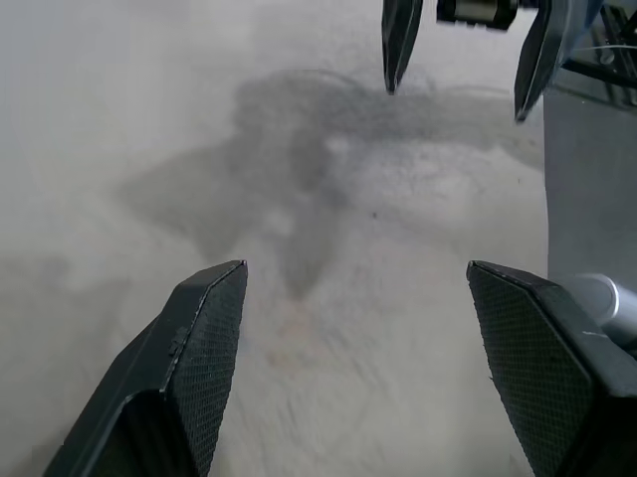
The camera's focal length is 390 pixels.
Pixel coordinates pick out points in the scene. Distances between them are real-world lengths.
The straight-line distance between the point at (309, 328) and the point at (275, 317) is 1.8 centimetres.
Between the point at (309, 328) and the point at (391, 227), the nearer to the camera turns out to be the point at (309, 328).
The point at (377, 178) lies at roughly 26.2 centimetres from the camera.
